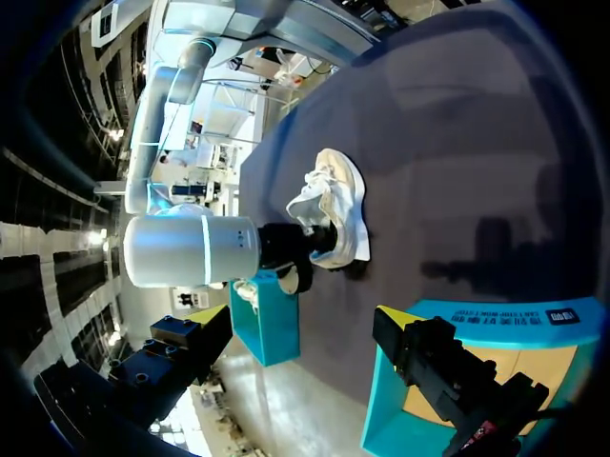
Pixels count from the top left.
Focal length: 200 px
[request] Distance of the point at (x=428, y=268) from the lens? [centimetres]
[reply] 30.1 centimetres
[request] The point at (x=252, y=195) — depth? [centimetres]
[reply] 101.2 centimetres
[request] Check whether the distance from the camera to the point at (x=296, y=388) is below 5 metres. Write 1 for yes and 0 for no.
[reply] 1
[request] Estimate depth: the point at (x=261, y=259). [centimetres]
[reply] 29.6 centimetres
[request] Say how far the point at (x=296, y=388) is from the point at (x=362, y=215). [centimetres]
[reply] 269.3 centimetres
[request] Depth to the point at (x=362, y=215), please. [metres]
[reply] 0.432 metres
